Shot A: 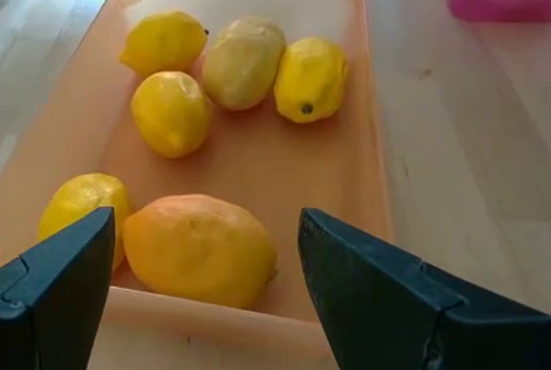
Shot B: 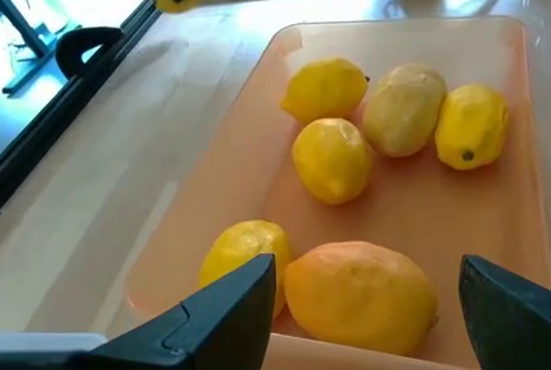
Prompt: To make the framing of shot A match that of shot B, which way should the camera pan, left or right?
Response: left

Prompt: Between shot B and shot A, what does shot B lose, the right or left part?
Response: right

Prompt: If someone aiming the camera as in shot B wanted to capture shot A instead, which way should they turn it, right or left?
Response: right

